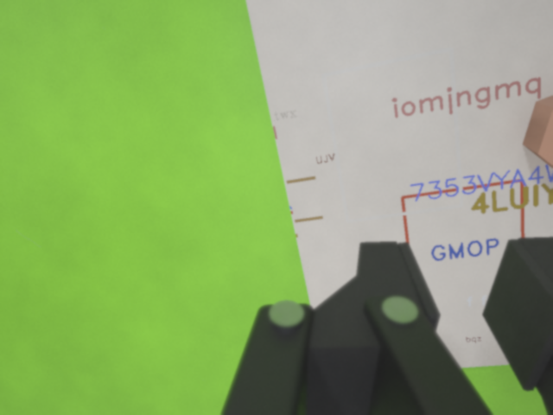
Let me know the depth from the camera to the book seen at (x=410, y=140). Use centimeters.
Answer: Maybe 15.8 cm.
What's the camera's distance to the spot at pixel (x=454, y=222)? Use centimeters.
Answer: I'd estimate 16.7 cm.
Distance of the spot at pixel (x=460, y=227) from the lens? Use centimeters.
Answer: The depth is 16.8 cm.
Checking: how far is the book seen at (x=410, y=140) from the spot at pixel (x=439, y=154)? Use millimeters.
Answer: Roughly 12 mm in a straight line.
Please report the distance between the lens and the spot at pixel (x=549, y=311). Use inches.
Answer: Roughly 2.5 in.
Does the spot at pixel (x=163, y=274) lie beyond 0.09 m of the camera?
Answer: Yep.
